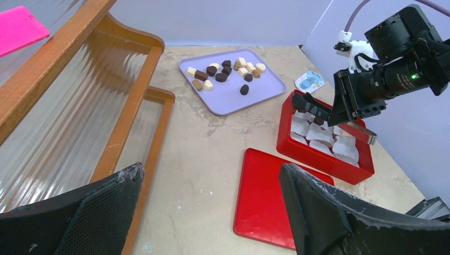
Distance between end-effector fingertips and the red box at (297, 151)?
Options: 45 cm | 73 cm
45 cm
